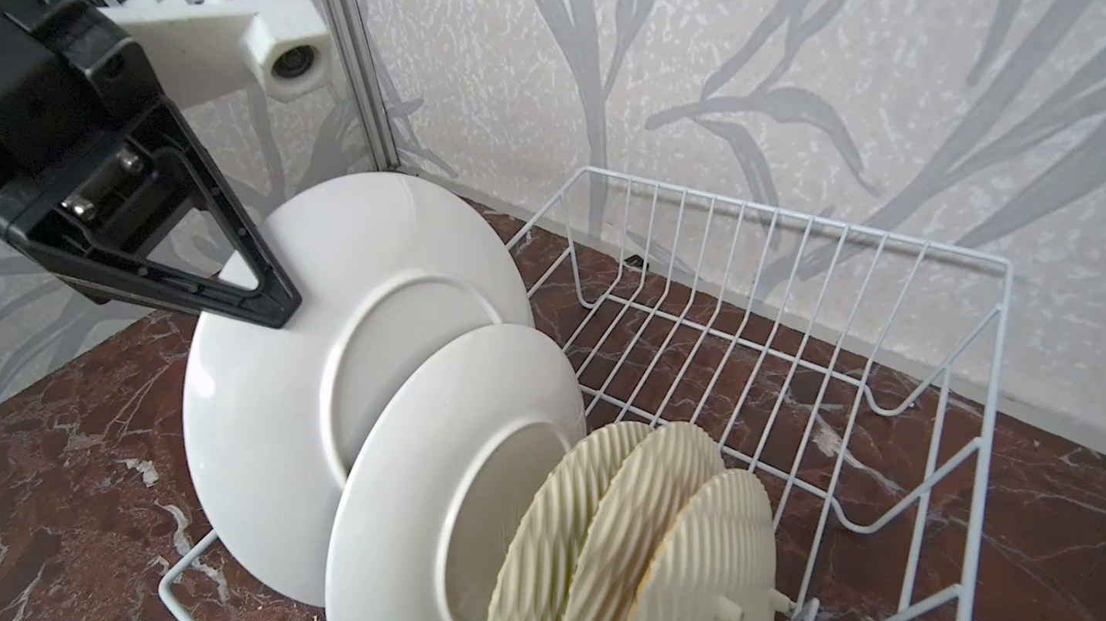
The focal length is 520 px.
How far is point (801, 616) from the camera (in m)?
0.33
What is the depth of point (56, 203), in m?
0.16
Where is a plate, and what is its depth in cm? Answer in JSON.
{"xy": [674, 462], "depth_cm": 24.8}
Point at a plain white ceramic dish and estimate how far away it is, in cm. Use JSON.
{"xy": [395, 261], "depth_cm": 23.3}
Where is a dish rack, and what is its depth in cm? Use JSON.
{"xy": [751, 319], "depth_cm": 51.0}
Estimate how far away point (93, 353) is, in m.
0.58
